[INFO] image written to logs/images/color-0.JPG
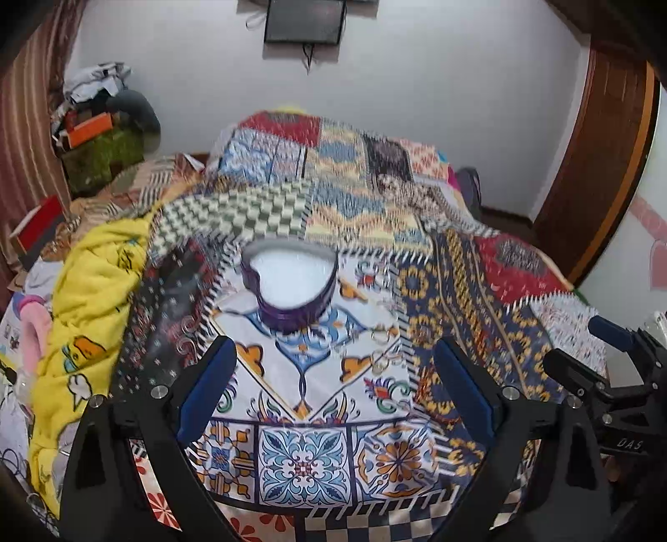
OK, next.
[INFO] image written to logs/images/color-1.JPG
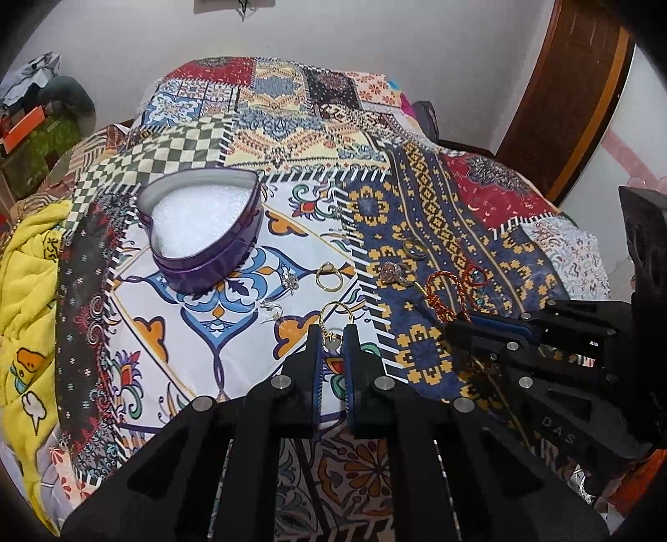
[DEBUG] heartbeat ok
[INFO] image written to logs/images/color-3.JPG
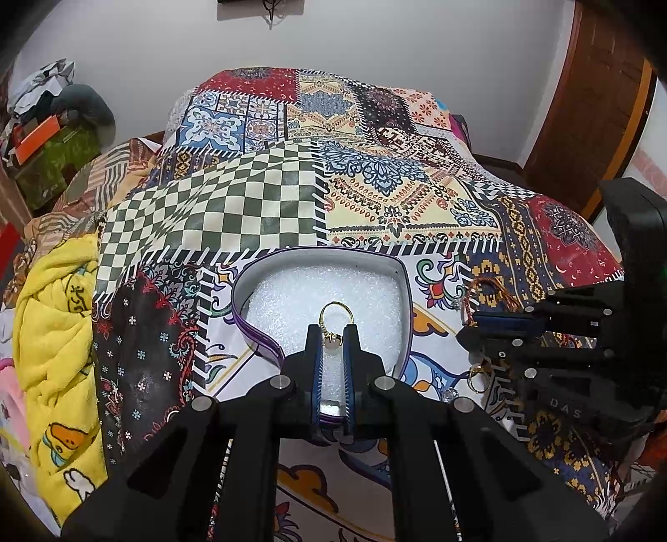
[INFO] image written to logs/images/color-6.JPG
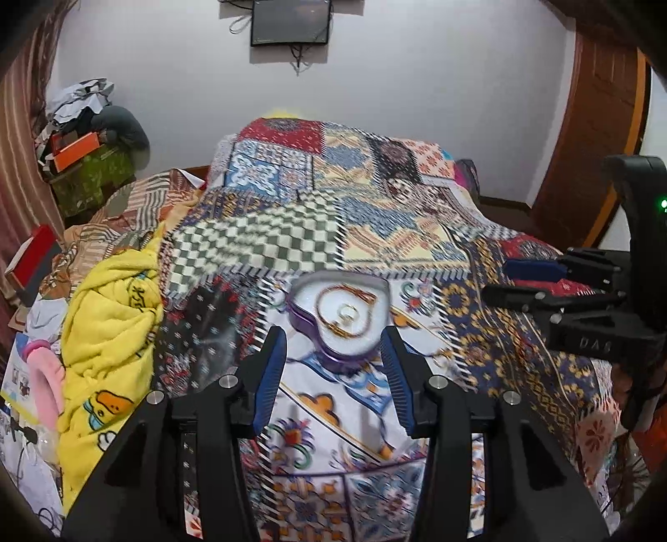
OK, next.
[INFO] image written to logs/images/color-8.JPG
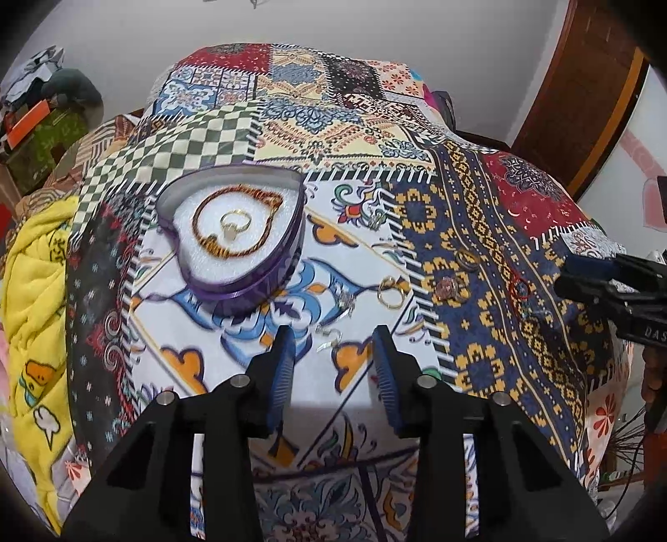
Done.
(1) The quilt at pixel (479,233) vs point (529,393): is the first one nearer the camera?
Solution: No
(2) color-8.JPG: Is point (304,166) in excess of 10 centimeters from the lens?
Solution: Yes
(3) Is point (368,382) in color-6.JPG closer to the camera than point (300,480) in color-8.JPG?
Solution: No
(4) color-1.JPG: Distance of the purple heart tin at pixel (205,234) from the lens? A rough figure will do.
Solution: 15 centimeters
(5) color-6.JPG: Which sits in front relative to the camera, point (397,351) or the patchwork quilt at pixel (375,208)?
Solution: Point (397,351)
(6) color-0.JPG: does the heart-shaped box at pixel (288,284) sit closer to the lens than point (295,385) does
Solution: No
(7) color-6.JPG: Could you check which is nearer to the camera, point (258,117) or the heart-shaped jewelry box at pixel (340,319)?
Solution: The heart-shaped jewelry box at pixel (340,319)
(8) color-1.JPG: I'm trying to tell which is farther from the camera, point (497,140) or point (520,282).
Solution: Point (497,140)
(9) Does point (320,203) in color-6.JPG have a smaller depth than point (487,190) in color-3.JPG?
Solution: No
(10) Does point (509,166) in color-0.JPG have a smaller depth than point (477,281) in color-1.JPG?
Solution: No
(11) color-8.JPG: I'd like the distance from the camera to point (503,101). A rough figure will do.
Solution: 131 centimeters
